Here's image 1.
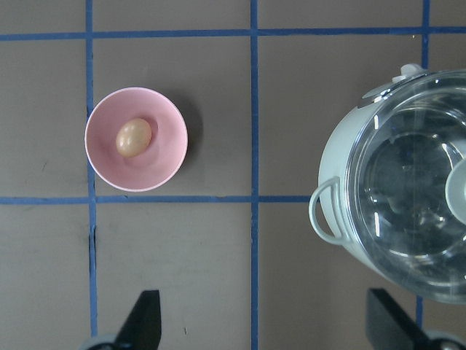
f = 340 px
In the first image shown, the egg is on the left.
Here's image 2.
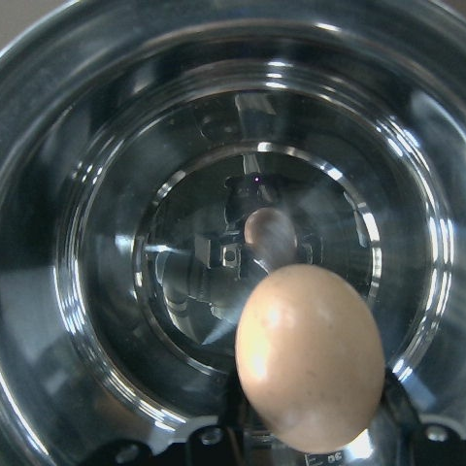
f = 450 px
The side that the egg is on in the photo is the right.
